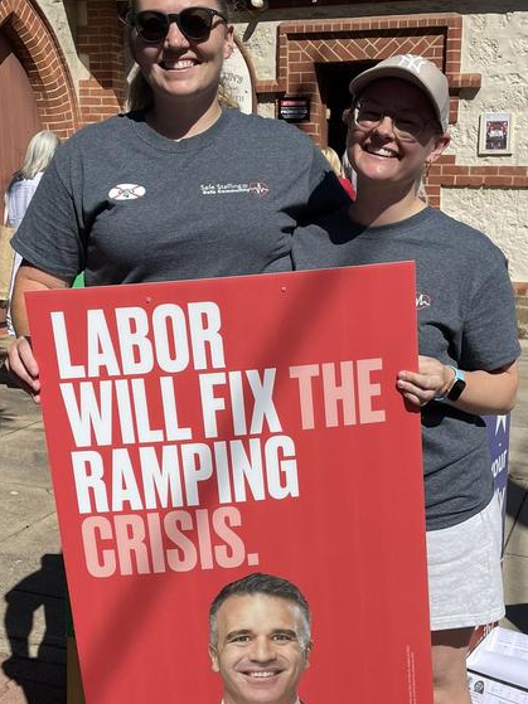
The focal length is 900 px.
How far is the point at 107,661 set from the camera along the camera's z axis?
2072mm

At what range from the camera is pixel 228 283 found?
75.0 inches

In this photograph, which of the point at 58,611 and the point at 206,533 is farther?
the point at 58,611

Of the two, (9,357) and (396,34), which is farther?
(396,34)

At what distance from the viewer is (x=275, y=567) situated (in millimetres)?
2024

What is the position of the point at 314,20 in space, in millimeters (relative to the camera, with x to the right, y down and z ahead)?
(538, -3519, 9677)

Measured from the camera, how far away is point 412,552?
6.53 feet

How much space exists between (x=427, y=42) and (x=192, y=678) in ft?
27.8

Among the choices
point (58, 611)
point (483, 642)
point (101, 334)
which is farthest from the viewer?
point (58, 611)

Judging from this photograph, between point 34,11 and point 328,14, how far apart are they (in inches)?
121

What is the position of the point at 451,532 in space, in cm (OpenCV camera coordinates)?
(44, 42, 207)

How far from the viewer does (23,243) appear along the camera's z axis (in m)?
2.21

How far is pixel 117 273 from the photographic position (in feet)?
7.05

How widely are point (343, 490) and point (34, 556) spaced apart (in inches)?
103

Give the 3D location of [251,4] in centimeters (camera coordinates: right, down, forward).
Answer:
(-13, -373, 981)

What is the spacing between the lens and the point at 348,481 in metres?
1.99

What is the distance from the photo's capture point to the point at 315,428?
1974 mm

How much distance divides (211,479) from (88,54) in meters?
9.24

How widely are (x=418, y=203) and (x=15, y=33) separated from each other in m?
8.50

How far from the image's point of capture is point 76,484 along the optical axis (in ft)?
6.55

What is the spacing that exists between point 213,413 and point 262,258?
0.40m

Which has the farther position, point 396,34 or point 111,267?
point 396,34

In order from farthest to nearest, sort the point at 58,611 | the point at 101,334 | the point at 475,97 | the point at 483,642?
the point at 475,97 > the point at 58,611 > the point at 483,642 > the point at 101,334
